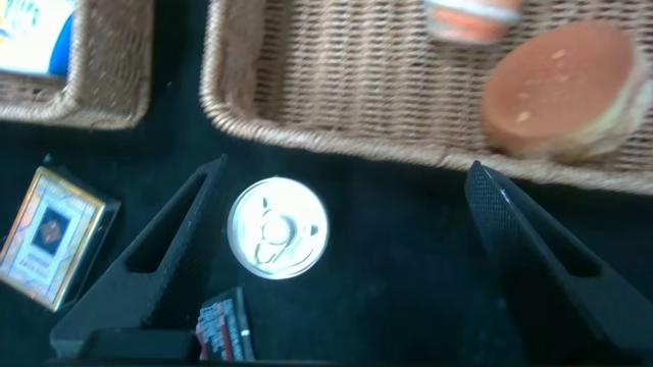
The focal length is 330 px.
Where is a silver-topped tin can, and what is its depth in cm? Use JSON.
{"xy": [275, 228], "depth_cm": 21.7}
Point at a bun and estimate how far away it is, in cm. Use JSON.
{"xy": [566, 91], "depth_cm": 16.7}
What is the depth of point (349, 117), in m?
0.236
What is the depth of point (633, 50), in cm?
15.2
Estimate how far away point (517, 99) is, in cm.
18.4
